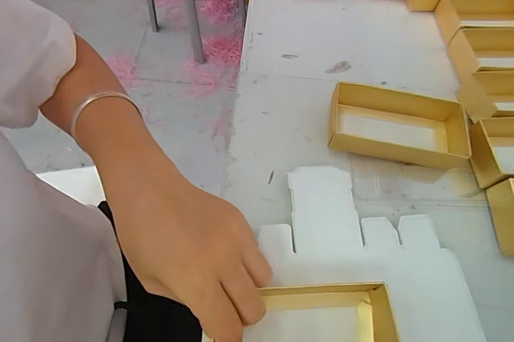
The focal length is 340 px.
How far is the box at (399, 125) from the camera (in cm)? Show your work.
Endpoints: (329, 114), (470, 140)
Physical span ≈ 13.0 cm
Span in the image = √((470 − 329)² + (140 − 114)²) = 143 px
Depth = focal length × physical span ÷ span in the image = 340 × 13.0 ÷ 143 = 30.9 cm
